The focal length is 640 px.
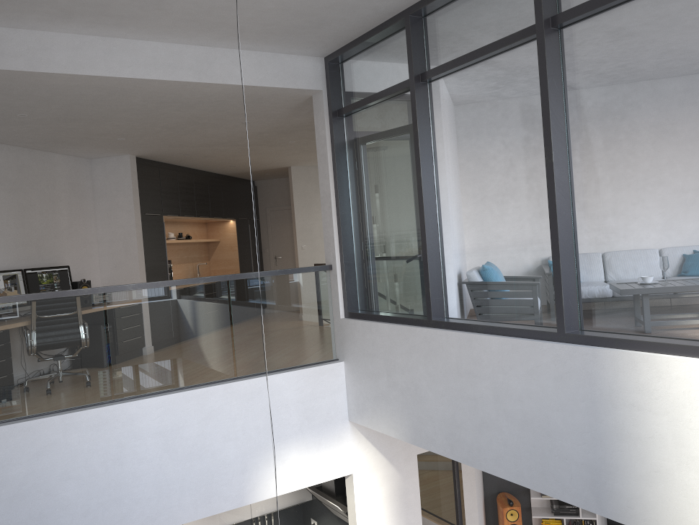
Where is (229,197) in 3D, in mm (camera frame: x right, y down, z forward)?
(-2185, -1188, 11603)

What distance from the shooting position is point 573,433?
3729 millimetres

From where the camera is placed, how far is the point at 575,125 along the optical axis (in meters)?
3.74

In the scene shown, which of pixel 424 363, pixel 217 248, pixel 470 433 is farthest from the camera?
pixel 217 248

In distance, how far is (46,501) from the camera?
459 cm

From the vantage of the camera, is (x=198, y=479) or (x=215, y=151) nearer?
(x=198, y=479)

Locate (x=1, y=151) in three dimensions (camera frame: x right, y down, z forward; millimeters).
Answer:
(-3892, -1236, 7088)

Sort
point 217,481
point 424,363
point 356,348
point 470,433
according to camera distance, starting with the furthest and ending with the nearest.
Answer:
point 356,348 > point 217,481 > point 424,363 > point 470,433

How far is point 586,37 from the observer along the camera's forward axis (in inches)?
143

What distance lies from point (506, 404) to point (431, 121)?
213cm

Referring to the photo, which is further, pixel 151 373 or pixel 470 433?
pixel 151 373

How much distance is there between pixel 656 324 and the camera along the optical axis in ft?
11.2

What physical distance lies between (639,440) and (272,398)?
309 cm

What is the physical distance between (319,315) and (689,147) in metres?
3.52

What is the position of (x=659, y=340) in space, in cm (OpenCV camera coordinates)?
(160, 40, 333)

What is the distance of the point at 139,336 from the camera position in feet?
16.6

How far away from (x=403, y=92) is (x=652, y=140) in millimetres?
2209

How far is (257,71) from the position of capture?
18.1 ft

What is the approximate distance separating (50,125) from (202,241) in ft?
16.5

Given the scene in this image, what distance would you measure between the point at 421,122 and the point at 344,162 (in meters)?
1.24

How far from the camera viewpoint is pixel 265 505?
773cm

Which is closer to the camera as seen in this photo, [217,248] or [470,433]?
[470,433]

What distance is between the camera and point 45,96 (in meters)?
5.28
